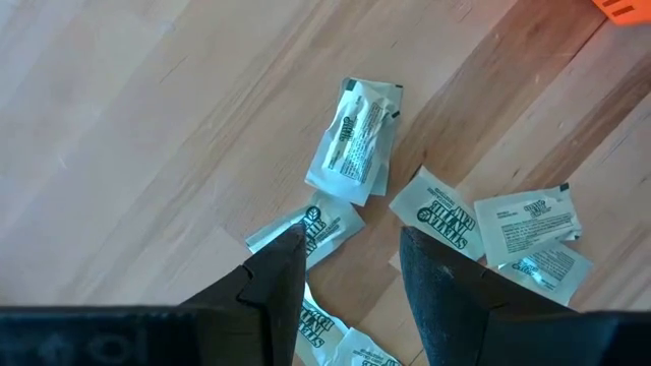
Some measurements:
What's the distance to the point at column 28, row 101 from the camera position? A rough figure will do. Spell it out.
one hundred eighty-seven millimetres
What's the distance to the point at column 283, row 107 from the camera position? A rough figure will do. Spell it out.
one hundred eighty-five millimetres
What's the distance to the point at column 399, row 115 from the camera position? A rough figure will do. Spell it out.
one hundred eighty-four millimetres
